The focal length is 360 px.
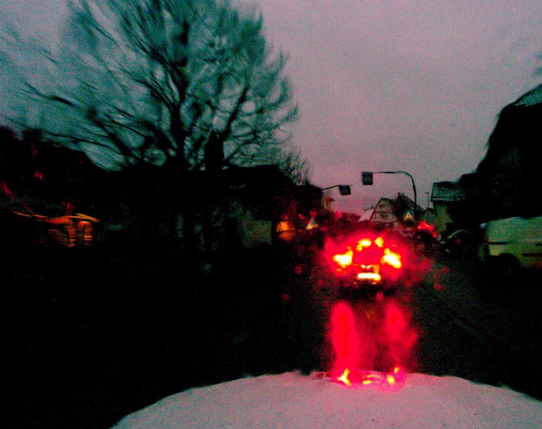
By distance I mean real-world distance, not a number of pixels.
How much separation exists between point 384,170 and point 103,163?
64.9 ft

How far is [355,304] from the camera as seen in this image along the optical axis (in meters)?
8.89

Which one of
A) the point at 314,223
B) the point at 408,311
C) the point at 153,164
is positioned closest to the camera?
the point at 408,311

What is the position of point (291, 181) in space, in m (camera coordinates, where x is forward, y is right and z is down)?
(28.55, 1.84, -2.54)

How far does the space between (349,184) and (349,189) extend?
0.43m

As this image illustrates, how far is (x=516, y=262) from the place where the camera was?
32.5 feet

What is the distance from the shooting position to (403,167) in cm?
2576

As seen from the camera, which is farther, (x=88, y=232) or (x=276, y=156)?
(x=276, y=156)

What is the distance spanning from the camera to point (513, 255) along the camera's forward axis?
9.87 meters

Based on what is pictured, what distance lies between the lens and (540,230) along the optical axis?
9.59 m

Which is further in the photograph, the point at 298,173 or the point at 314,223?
the point at 314,223

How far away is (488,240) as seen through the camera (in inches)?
388

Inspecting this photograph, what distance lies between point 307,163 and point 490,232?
20152 mm

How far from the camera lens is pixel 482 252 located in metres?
10.4

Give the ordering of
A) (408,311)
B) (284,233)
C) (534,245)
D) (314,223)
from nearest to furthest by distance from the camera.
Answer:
1. (408,311)
2. (534,245)
3. (314,223)
4. (284,233)

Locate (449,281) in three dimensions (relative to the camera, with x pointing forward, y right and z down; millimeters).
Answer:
(9873, 5319, 1952)

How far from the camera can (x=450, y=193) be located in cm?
4707

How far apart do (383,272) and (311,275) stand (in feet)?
91.0

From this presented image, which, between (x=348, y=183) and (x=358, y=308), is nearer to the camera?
(x=358, y=308)

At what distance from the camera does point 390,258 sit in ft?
30.0

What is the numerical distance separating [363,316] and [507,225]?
5479mm

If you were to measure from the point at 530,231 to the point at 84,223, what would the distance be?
13810 millimetres

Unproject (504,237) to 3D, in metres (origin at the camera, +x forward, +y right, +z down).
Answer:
(9.96, 7.17, 0.67)
